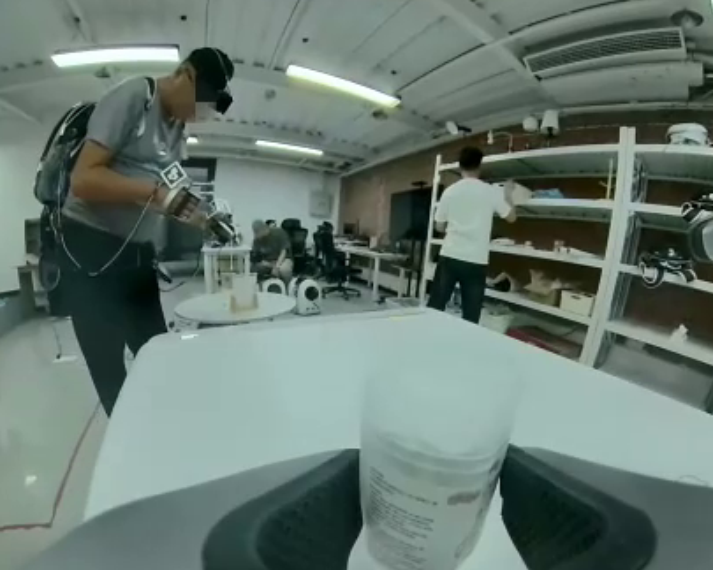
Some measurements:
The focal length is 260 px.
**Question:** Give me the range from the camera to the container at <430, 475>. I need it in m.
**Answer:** It's about 0.06 m away.

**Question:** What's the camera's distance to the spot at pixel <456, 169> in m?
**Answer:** Roughly 2.86 m.

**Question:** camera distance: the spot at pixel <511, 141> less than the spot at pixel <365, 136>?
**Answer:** yes

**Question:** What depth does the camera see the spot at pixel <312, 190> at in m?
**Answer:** The camera is 6.43 m from the spot at pixel <312, 190>.

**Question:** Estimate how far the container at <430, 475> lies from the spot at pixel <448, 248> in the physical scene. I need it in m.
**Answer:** Roughly 2.20 m in a straight line.

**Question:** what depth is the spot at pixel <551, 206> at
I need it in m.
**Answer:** I'd estimate 1.83 m.

